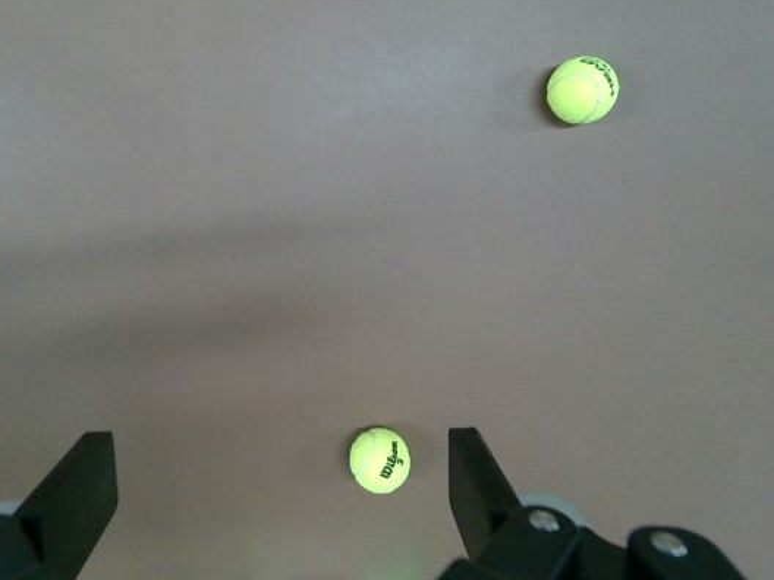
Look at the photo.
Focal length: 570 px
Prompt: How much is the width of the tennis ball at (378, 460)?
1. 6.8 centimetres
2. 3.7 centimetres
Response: 1

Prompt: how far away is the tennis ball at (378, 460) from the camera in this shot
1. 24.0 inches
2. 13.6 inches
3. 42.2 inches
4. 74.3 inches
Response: 1

